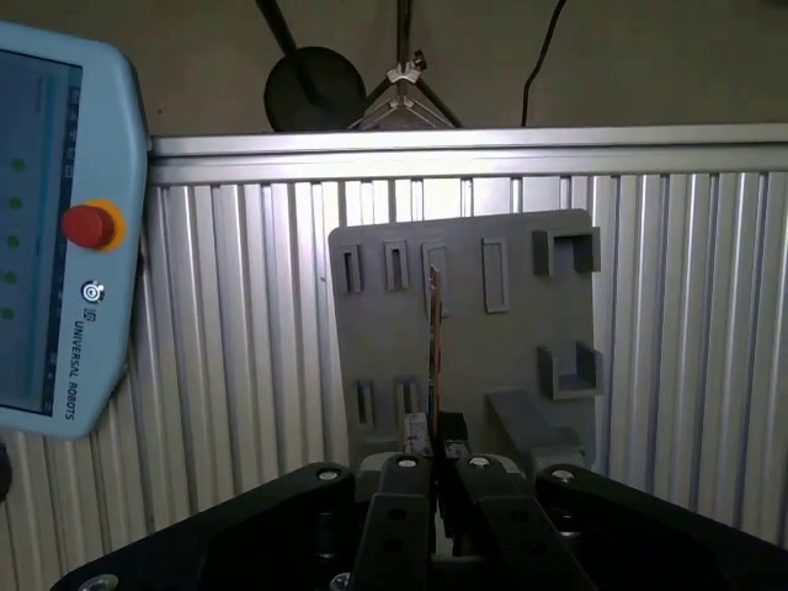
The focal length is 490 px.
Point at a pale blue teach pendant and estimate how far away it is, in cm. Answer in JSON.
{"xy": [54, 223], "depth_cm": 35.0}
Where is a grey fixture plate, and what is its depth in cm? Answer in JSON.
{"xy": [493, 344], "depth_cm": 39.4}
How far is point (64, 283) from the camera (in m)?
0.354
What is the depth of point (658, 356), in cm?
40.3
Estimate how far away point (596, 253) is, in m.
0.350
